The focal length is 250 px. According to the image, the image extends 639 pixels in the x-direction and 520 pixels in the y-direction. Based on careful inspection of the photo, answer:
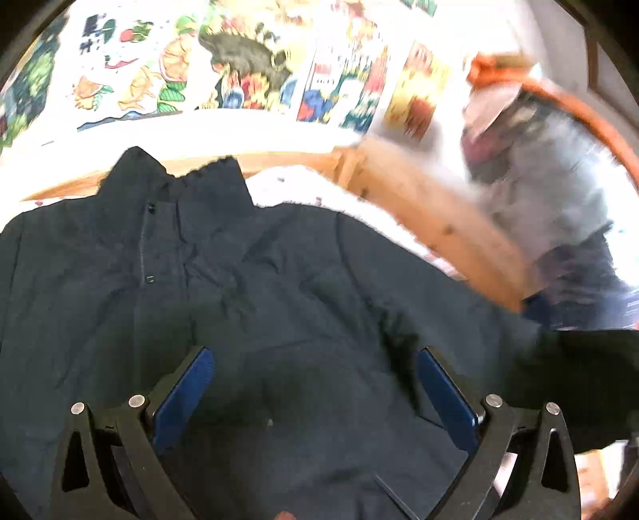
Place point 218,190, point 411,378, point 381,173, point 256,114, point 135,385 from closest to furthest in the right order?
point 135,385 < point 411,378 < point 218,190 < point 256,114 < point 381,173

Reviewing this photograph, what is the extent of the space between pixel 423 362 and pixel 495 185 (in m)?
0.48

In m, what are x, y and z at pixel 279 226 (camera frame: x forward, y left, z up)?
(0.320, 0.047, 0.068)

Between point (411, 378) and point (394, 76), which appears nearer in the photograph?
point (411, 378)

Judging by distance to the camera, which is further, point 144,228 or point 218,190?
point 218,190

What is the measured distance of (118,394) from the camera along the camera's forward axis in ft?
0.43

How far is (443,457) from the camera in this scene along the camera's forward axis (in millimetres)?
176

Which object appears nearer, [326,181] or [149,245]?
[149,245]

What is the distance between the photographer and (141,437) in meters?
0.04

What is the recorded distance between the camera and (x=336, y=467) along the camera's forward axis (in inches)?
6.08

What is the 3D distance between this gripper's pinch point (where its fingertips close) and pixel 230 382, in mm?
96

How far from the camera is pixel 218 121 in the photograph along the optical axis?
1.403ft

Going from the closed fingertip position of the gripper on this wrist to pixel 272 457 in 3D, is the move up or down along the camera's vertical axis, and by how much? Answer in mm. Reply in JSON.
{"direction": "down", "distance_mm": 96}

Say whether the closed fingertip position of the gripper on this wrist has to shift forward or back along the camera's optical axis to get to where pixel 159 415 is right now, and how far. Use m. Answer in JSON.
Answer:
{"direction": "back", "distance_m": 0.073}

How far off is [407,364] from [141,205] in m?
0.35

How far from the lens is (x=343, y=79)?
46.8 cm

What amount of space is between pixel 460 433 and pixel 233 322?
20.4 cm

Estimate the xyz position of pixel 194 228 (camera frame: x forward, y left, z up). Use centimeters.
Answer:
(28.5, 15.4, 6.4)

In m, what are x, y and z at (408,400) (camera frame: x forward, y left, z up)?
(0.218, -0.097, -0.125)

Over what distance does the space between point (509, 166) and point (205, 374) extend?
0.52 m

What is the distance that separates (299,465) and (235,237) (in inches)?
10.25

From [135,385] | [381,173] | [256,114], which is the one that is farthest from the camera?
[381,173]

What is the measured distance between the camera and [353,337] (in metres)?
0.25

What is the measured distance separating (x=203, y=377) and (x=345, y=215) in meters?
0.29

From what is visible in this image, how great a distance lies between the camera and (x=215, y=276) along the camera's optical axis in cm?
25.8

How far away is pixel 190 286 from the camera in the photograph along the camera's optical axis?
0.24 m

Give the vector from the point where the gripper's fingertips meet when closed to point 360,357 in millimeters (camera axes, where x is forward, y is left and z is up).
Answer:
(107, -46, -45)
